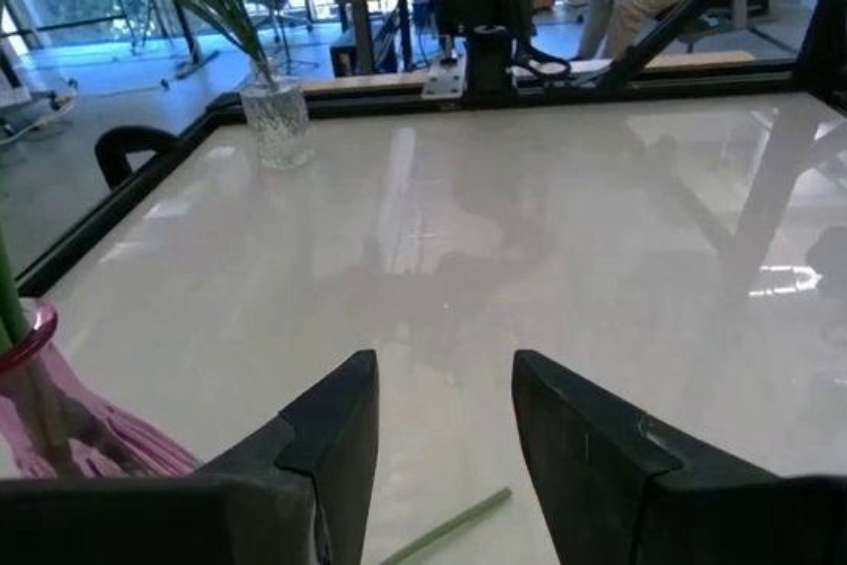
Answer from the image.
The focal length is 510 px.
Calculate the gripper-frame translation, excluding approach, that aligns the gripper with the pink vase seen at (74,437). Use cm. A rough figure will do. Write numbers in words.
Eleven centimetres left and four centimetres down
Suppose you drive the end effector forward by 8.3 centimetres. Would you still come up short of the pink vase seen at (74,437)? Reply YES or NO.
NO
